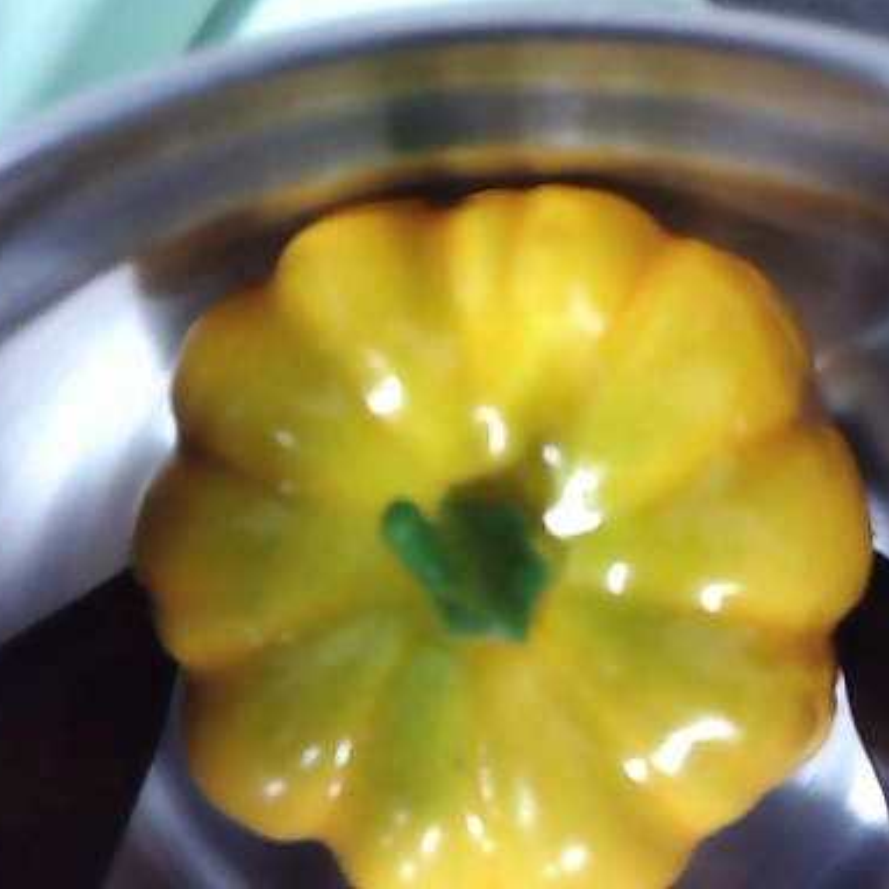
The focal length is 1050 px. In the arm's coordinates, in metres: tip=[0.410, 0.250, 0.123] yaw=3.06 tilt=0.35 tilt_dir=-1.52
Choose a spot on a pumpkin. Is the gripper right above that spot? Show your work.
Pumpkin: at (499, 543)
Spot straight below the gripper: (513, 579)
Error right in the picture ≈ 0.000 m
Error up in the picture ≈ 0.013 m
Picture right, in the arm's axes = (cos(yaw), sin(yaw)) = (cos(3.06), sin(3.06)) = (-0.997, 0.082)
Picture up, in the arm's axes = (-sin(yaw), cos(yaw)) = (-0.082, -0.997)
Move = error right × picture right + error up × picture up = 0.000 × (-0.997, 0.082) + 0.013 × (-0.082, -0.997) = (-0.001, -0.013) m
Target = tip + move = (0.410, 0.250) + (-0.001, -0.013) = (0.409, 0.237) m
Length of the move = √((-0.001)² + (-0.013)²) = 0.013 m
Lined up (within 0.02 m)? 0.013 < 0.02, so yes
